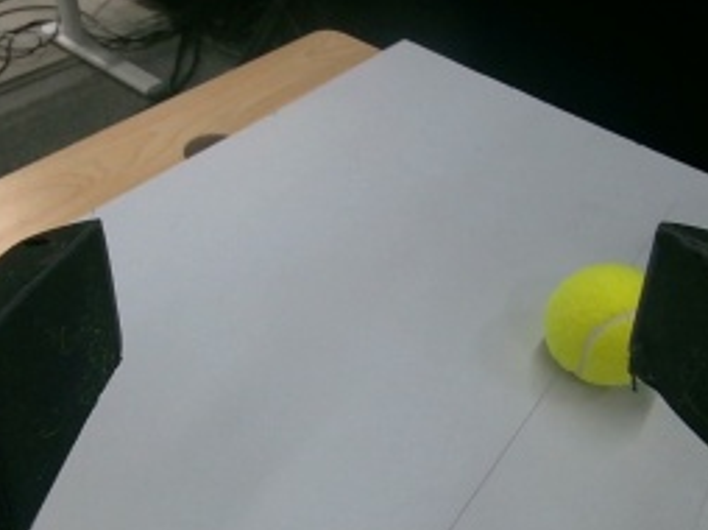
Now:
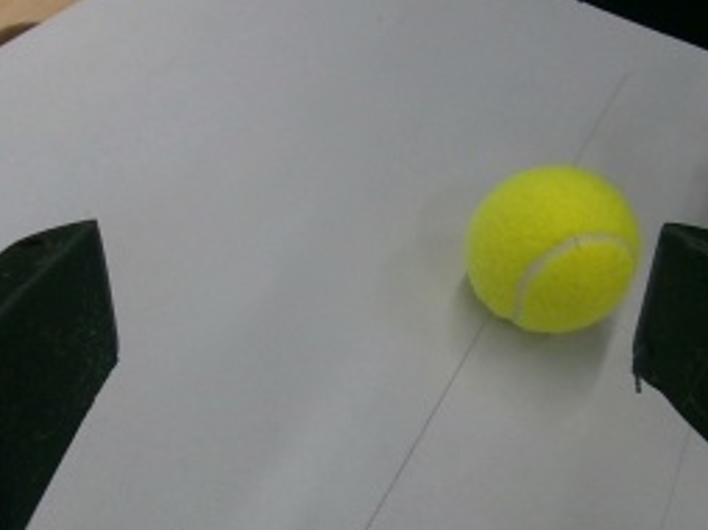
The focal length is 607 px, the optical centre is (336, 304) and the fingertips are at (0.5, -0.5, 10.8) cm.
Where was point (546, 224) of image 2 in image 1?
[606, 302]
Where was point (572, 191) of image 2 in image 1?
[626, 279]
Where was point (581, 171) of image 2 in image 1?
[635, 269]
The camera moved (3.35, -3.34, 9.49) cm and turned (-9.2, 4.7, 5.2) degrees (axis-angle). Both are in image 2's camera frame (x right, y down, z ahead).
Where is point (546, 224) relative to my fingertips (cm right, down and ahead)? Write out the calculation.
In image 1: (606, 302)
Lens distortion: small
With the camera's turn undone = (606, 302) rotated by (9.2, -4.7, -5.2) degrees = (547, 183)
Parallax in y = 183 - 224 = -41 px
Pixels from centre = 183 - 304 = -121 px
Depth = (focal length * move down - pixels from centre * move ahead) / parallax = (607 * (-3.34) - (-121) * 9.49) / (-41) = (-2027.38 - (-1148.29)) / (-41) = -879.09 / (-41) = 21.4 cm
Right of the camera = (x - centre x) * depth / focal length = (546 - 336) * 21.4 / 607 = 7.4 cm
Down from the camera = (y - centre y) * depth / focal length = (224 - 304) * 21.4 / 607 = -2.8 cm
From the fingertips = (right, down, depth) - fingertips = (7.4, -2.8, 21.4) - (0.5, -0.5, 10.8) = (6.9, -2.3, 10.6) cm
Between the fingers? no
